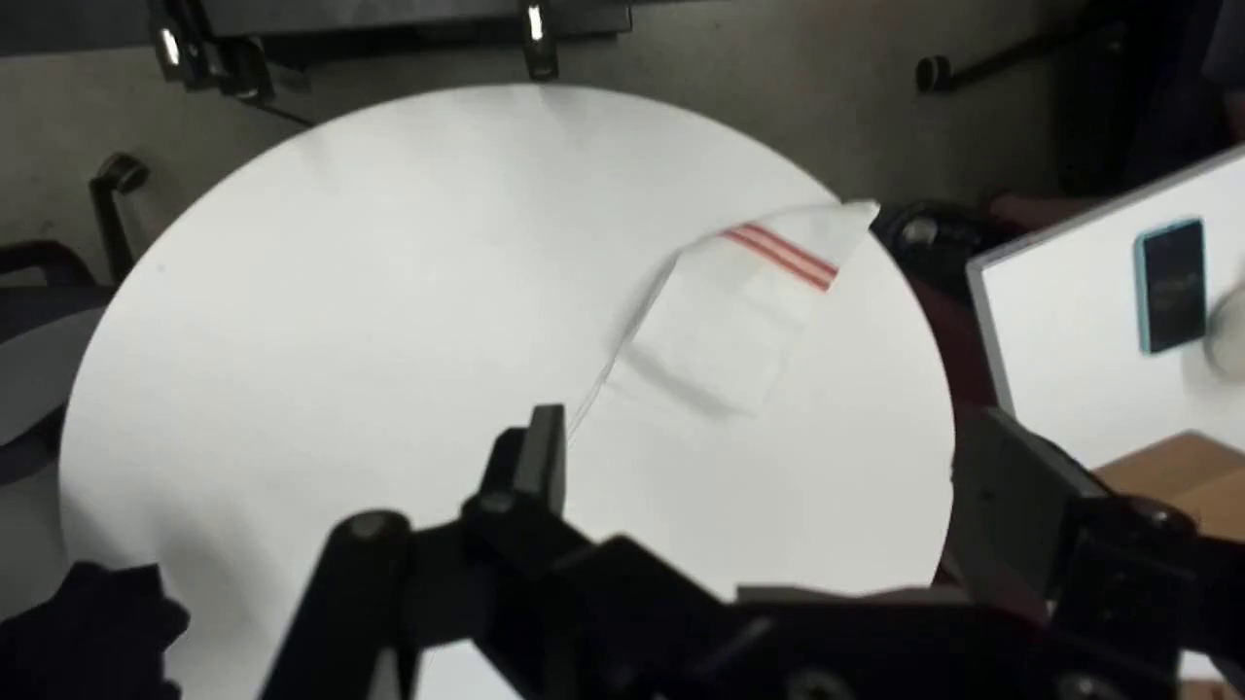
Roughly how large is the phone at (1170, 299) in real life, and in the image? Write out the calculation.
Physical span ≈ 13.4 cm
Edges: (1168, 224), (1172, 348)
Span in pixels = √((1172 − 1168)² + (348 − 224)²) = 124 px
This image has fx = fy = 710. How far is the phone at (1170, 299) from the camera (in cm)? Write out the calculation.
Distance from the camera = focal length × physical span / span in pixels = 710 × 13.4 / 124 = 76.7 cm
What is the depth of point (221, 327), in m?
0.626
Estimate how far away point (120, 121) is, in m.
1.224
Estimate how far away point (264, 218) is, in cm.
60.3
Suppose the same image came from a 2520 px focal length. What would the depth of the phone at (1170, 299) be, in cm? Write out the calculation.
Distance from the camera = focal length × physical span / span in pixels = 2520 × 13.4 / 124 = 272.3 cm
